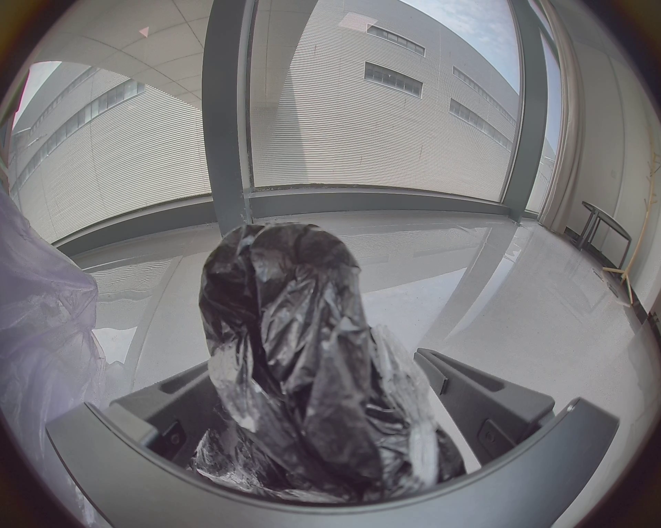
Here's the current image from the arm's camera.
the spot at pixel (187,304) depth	0.204m
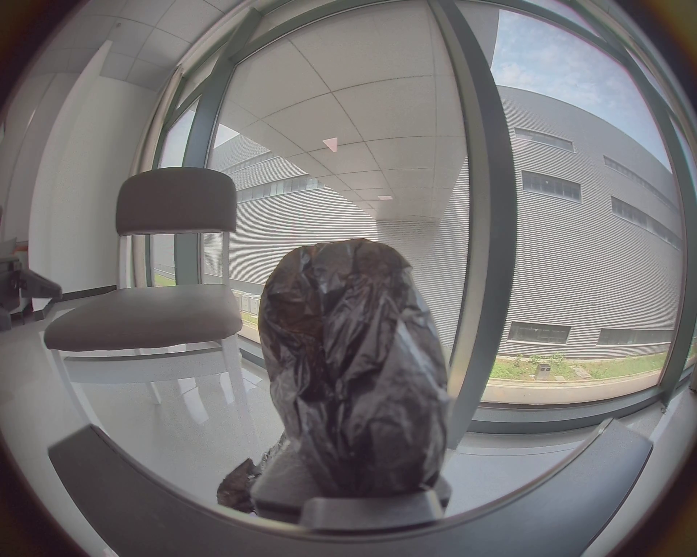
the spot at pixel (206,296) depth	0.341m
